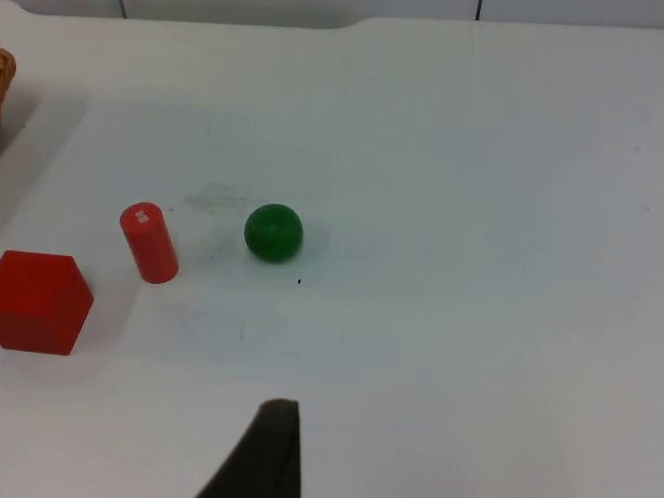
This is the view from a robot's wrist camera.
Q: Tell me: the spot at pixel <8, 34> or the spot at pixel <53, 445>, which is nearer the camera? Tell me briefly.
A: The spot at pixel <53, 445>, I think.
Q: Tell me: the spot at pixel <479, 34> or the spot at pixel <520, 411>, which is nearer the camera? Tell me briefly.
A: The spot at pixel <520, 411>, I think.
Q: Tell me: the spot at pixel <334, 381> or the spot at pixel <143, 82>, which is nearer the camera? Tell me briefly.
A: The spot at pixel <334, 381>, I think.
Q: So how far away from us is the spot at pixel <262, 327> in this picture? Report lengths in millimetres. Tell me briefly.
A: 468 mm, roughly.
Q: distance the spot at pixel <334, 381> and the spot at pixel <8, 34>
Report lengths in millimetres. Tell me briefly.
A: Roughly 552 mm.
